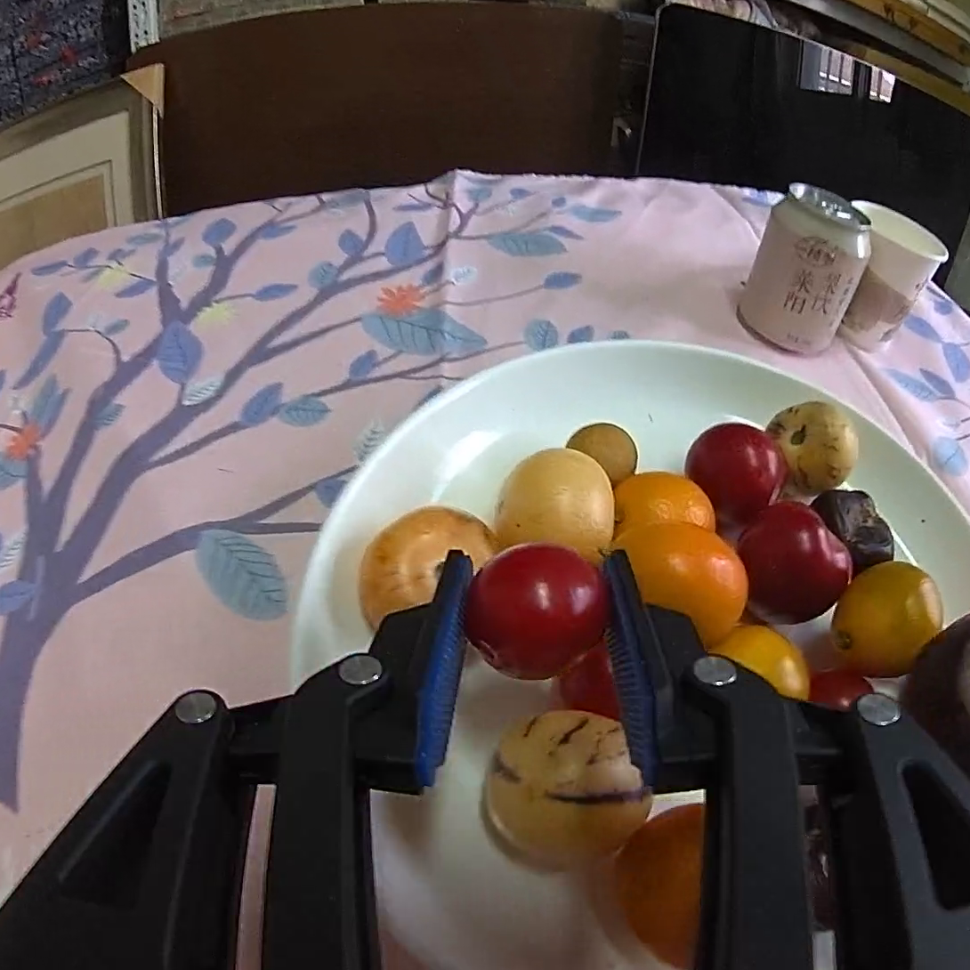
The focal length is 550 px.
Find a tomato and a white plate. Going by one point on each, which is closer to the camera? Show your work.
Tomato: pixel (535, 611), depth: about 10.0 cm
White plate: pixel (664, 399), depth: about 23.1 cm
Compare the depths: 10.0 < 23.1
Closer to the camera: tomato
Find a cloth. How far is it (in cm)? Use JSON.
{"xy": [90, 499], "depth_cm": 17.7}
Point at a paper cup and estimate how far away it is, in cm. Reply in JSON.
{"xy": [906, 254], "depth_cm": 26.1}
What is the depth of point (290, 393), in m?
0.236
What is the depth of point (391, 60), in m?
0.747
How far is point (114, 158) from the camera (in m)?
0.652
